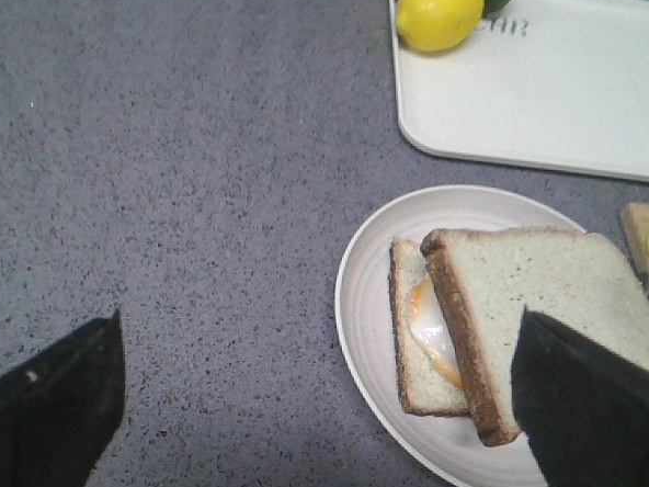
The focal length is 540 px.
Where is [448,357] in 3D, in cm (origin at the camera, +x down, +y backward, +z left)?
(6.3, -30.2, -6.9)

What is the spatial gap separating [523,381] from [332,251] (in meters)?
0.254

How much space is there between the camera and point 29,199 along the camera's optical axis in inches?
13.40

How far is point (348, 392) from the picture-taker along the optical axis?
12.09 inches

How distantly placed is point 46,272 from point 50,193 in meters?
0.058

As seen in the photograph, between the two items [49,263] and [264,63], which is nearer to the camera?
[49,263]

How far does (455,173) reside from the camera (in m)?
0.410

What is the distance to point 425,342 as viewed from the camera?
0.306 meters

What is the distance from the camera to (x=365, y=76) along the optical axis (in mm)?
455

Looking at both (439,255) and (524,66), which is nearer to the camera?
(439,255)

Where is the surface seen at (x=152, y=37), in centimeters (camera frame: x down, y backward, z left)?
(-17.1, -44.1, 14.2)

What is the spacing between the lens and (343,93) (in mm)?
439

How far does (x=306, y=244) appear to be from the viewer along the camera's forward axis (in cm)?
35.5

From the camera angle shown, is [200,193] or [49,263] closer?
[49,263]

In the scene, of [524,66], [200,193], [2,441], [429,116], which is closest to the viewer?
[2,441]

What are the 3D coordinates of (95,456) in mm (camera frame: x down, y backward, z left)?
(36, -94, 39)

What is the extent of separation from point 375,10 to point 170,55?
20.3cm

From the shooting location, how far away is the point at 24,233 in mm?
328

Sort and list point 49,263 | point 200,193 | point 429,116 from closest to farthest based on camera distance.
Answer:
1. point 49,263
2. point 200,193
3. point 429,116

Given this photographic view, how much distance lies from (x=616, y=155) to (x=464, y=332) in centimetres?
26.8

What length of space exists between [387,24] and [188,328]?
1.131 feet

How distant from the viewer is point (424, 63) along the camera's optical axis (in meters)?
0.476

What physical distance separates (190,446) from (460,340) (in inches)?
5.87
